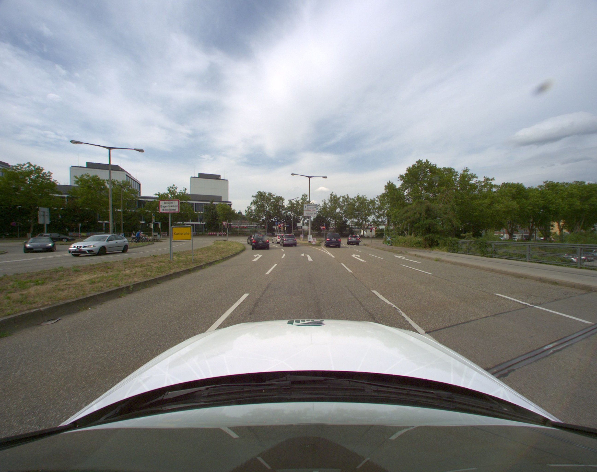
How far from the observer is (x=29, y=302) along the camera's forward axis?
4.24m

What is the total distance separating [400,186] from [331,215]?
22.3 meters

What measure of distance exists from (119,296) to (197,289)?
1738 millimetres

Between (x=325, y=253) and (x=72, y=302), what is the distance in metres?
14.3

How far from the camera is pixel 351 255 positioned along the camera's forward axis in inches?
637

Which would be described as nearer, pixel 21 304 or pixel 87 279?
pixel 21 304

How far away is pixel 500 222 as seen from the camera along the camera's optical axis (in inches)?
2408

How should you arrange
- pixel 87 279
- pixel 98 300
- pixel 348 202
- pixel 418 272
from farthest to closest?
1. pixel 348 202
2. pixel 418 272
3. pixel 87 279
4. pixel 98 300

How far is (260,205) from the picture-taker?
2487 inches

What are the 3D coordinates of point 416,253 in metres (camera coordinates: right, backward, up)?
(8.67, -17.04, -1.44)

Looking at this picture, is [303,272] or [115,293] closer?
[115,293]

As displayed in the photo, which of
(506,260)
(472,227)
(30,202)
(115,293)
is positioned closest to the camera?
(115,293)

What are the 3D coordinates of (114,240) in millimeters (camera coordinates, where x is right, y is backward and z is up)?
(-13572, -16122, -375)

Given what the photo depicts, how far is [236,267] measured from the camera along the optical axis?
1021 cm

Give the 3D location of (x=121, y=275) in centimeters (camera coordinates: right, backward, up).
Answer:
(-557, -685, -122)

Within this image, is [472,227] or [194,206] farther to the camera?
[194,206]

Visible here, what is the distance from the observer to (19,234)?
43.9 m

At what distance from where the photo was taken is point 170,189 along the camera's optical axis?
5275 centimetres

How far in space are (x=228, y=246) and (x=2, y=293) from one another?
1829 cm

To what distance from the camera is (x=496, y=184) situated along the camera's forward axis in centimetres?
6272

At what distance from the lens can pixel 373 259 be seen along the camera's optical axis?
1427 centimetres

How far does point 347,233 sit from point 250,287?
242 feet

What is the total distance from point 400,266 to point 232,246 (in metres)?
18.4
